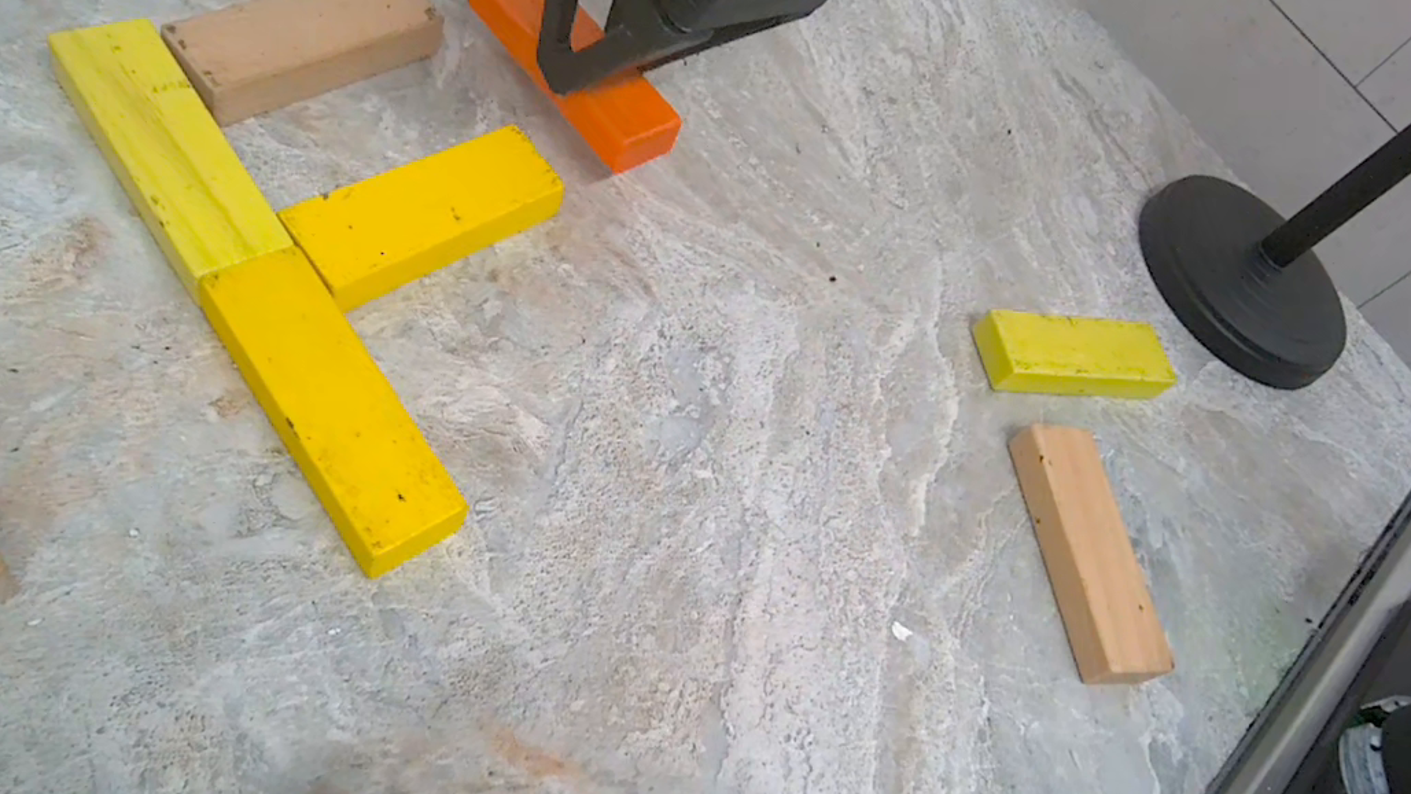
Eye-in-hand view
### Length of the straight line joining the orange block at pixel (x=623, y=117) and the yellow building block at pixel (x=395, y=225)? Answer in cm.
~9.3 centimeters

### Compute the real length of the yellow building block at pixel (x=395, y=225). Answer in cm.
~8.4 centimeters

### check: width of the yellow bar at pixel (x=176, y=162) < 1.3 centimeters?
no

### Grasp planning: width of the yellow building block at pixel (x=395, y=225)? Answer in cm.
~3.2 centimeters

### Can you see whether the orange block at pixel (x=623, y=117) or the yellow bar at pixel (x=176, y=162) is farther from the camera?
the orange block

